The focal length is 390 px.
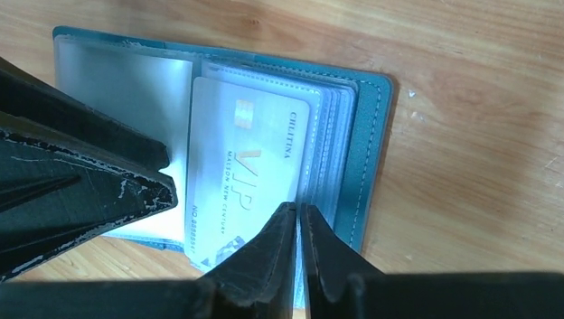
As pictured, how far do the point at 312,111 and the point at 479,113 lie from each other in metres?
0.056

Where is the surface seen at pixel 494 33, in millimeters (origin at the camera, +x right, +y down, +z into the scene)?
(66, -39, 117)

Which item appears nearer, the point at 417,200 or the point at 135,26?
the point at 417,200

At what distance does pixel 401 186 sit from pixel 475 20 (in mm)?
61

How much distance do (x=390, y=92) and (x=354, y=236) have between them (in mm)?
57

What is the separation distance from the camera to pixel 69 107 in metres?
0.155

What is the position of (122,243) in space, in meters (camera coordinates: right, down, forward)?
(-0.097, 0.051, 0.239)

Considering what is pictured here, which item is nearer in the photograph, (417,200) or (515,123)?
(515,123)

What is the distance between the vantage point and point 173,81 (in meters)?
0.168

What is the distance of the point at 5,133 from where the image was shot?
116 mm

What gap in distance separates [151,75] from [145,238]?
0.086 metres

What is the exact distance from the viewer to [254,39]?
161mm

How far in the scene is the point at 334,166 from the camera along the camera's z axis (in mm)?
145

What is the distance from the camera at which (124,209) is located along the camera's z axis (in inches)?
5.70

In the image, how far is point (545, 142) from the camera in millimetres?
115

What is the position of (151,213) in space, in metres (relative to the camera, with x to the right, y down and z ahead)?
(-0.050, 0.021, 0.150)

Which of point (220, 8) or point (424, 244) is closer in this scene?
point (424, 244)

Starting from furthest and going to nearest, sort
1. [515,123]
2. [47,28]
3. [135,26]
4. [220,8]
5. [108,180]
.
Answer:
1. [47,28]
2. [135,26]
3. [220,8]
4. [108,180]
5. [515,123]

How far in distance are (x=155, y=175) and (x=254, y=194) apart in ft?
0.127

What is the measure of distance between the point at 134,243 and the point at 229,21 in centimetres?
14.2

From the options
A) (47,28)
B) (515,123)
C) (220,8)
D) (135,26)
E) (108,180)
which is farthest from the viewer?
(47,28)

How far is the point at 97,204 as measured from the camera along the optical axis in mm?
140

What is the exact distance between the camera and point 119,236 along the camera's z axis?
0.699 ft
